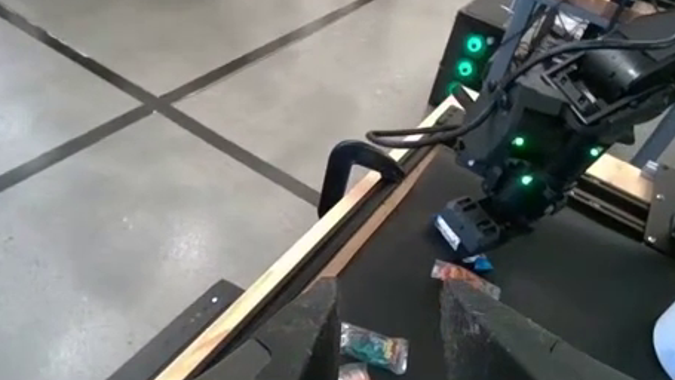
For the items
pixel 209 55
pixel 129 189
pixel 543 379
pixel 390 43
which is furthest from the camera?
pixel 390 43

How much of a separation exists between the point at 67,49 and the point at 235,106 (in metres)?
0.884

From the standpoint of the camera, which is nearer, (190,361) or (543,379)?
(543,379)

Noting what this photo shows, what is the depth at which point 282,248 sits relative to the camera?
1649mm

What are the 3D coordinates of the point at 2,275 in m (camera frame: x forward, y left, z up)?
(1.422, 0.990, -0.253)

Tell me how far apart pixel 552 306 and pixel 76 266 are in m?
1.420

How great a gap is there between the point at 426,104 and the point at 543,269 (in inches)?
78.56

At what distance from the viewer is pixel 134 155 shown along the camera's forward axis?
1888 mm

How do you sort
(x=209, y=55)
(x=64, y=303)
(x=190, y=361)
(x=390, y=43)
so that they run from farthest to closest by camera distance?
(x=390, y=43) → (x=209, y=55) → (x=64, y=303) → (x=190, y=361)

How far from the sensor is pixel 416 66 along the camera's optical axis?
2.755 m

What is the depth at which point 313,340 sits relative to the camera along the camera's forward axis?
0.071 m

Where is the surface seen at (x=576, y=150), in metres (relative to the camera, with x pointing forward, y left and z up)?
(0.418, -0.210, 0.034)

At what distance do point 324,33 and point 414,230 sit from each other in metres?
2.516

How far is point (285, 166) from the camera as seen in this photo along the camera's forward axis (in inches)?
77.36

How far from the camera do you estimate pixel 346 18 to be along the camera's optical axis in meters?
3.076

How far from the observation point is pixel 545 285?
54.4 cm

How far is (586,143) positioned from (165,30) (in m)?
2.635

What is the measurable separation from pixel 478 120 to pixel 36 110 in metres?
2.081

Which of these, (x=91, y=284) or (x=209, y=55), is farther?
(x=209, y=55)

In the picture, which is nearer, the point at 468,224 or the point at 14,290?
the point at 468,224

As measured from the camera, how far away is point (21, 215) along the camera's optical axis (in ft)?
5.215

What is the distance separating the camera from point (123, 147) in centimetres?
190.8

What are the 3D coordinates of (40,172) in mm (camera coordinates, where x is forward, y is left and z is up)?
(1749, 1064, 59)
